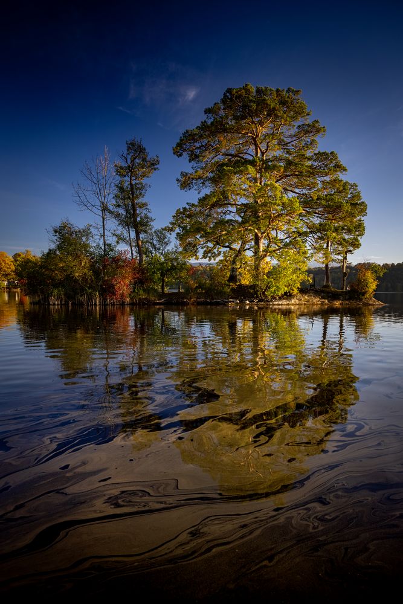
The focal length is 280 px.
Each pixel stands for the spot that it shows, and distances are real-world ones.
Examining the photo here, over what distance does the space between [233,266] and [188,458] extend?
23621 millimetres

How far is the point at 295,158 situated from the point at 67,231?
70.1 feet

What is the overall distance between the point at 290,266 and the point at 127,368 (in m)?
20.7

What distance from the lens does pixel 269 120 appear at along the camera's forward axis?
22.9 m

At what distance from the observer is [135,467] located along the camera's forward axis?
216 cm

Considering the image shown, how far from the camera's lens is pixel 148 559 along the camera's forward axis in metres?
1.40

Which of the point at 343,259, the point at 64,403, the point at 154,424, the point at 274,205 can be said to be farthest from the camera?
the point at 343,259

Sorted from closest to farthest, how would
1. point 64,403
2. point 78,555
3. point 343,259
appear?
1. point 78,555
2. point 64,403
3. point 343,259

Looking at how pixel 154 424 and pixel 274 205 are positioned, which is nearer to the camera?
pixel 154 424

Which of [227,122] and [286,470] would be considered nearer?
[286,470]

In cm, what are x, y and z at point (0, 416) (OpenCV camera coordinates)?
(-220, 125, 303)

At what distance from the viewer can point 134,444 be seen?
2482mm

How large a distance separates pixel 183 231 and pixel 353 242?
52.4 feet

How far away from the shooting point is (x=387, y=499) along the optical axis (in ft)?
5.98

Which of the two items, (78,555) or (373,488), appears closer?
(78,555)

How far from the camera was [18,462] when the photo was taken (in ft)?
7.29

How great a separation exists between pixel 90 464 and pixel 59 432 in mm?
694

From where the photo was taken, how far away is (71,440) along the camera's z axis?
2.55 metres

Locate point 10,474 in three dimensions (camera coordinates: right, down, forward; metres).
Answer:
(-1.43, 1.29, 2.07)

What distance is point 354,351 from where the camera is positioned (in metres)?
6.33

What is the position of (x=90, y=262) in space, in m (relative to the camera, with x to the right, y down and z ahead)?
(-9.26, -3.31, 23.17)

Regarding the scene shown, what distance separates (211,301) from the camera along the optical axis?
80.1ft

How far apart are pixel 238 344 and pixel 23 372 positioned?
15.3 feet
